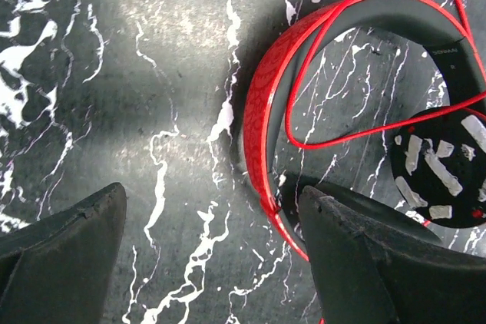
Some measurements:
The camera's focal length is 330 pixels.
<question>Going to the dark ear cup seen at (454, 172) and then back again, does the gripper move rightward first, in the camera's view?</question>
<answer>yes</answer>
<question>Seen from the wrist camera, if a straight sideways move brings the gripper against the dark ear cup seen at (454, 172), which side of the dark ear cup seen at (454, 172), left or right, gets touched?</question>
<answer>left</answer>
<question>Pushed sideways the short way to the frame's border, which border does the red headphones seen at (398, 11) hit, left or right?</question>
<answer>right</answer>
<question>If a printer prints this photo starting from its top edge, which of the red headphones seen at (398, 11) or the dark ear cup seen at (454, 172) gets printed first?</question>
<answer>the red headphones</answer>
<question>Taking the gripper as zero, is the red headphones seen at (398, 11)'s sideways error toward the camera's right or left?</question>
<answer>right</answer>
